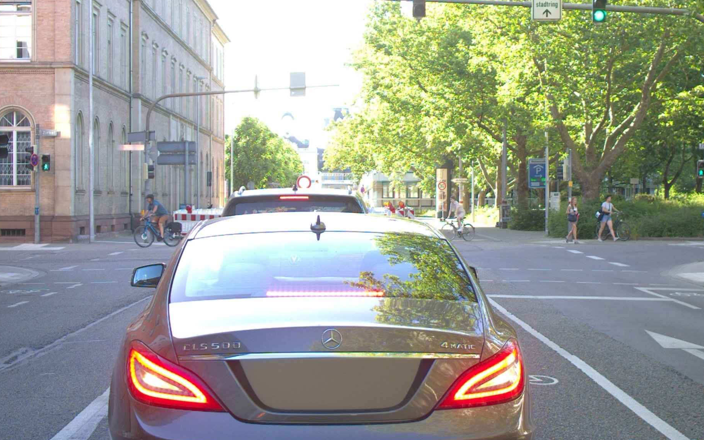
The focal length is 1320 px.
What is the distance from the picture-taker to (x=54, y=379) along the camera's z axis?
11421mm

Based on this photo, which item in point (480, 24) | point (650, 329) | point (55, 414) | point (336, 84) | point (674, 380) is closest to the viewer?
point (55, 414)

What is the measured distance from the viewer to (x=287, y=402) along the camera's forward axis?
16.6 feet

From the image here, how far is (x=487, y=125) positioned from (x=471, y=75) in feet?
24.3

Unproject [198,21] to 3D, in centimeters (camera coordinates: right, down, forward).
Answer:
(-855, -1099, 7337)

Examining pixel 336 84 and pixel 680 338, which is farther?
pixel 336 84

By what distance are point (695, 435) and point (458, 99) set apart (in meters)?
59.0

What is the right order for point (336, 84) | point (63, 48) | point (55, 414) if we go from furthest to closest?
point (336, 84) → point (63, 48) → point (55, 414)

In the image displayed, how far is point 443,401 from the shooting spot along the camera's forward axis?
5.12m

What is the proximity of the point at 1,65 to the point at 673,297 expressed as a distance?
95.4 feet

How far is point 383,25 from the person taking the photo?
70789 millimetres

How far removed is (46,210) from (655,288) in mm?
26302

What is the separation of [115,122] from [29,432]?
42.3m

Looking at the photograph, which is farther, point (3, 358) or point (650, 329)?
point (650, 329)

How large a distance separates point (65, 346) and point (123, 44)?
40.2 meters

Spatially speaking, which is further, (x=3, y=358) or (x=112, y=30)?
(x=112, y=30)

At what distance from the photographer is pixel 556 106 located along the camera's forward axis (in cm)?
5218

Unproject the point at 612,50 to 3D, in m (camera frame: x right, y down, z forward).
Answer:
(9.19, -5.94, 46.38)

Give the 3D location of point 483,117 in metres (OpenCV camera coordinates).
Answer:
(7.55, -5.89, 75.65)

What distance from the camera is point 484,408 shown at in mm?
5114

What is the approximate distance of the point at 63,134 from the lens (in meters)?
44.3

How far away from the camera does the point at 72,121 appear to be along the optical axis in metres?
44.3

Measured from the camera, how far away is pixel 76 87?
44254 mm
